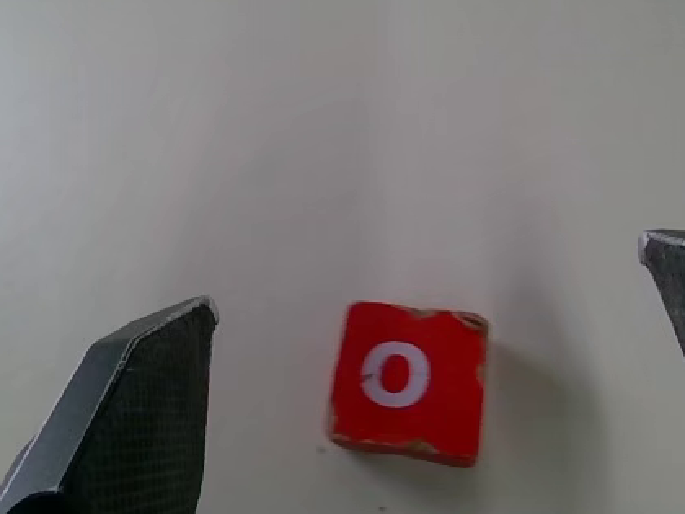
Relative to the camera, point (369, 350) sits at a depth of 0.123 m.
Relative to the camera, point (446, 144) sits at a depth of 0.168 m.
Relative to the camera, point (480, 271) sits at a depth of 0.149 m.
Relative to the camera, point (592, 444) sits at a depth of 0.129 m.
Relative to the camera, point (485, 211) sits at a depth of 0.158 m.
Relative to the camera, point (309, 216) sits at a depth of 0.159 m.
